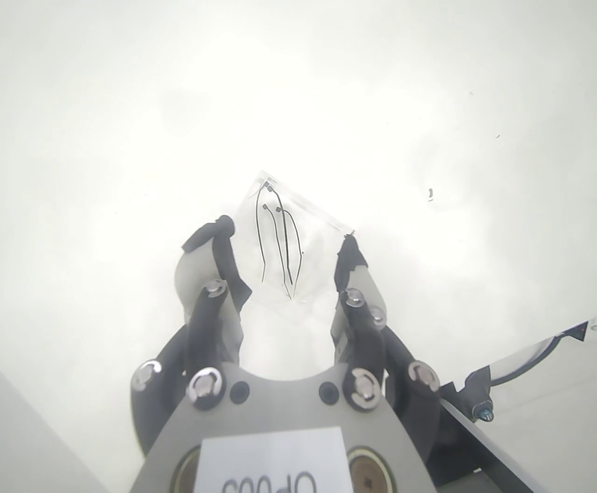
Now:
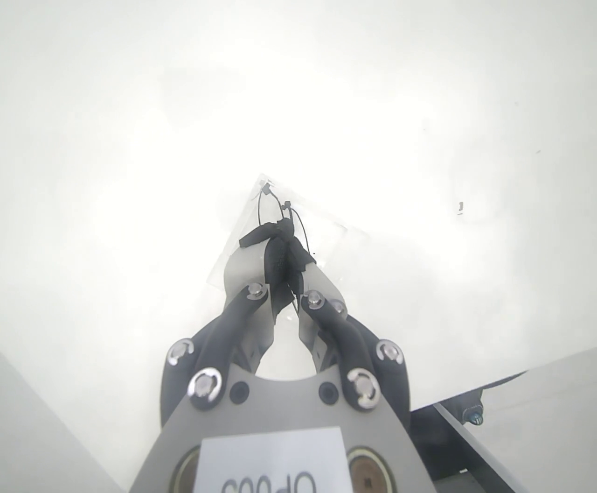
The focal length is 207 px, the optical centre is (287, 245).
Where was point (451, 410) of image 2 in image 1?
[459, 407]
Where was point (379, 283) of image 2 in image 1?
hidden
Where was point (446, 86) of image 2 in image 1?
[402, 83]
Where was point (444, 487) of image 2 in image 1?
[457, 487]
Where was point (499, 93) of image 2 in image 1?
[451, 86]
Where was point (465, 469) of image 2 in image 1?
[479, 469]
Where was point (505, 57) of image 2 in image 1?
[453, 54]
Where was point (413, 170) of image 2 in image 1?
[380, 162]
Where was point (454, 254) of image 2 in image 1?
[429, 240]
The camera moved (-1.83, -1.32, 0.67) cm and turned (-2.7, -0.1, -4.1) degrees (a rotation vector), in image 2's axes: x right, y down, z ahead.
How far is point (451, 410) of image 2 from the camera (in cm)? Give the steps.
Same point in image 1: (459, 407)
Lens distortion: small
With the camera's turn undone = (459, 407) rotated by (2.7, 0.1, 4.1) degrees = (442, 403)
Shift in x = 442 − 451 = -9 px, too small to triangulate
Estimated depth ≈ 61.7 cm
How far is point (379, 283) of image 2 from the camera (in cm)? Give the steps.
Same point in image 1: hidden, so can't triangulate
Estimated depth ≈ 21.1 cm
